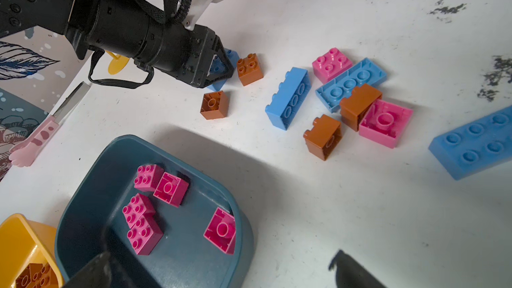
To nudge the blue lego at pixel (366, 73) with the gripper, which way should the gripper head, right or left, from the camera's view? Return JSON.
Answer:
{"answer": "right"}
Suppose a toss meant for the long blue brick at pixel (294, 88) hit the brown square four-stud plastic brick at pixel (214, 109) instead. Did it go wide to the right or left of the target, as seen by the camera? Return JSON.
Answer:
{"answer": "left"}
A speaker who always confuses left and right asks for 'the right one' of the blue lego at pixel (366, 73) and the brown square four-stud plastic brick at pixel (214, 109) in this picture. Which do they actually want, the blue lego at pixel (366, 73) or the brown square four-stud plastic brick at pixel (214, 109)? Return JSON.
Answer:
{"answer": "the brown square four-stud plastic brick"}
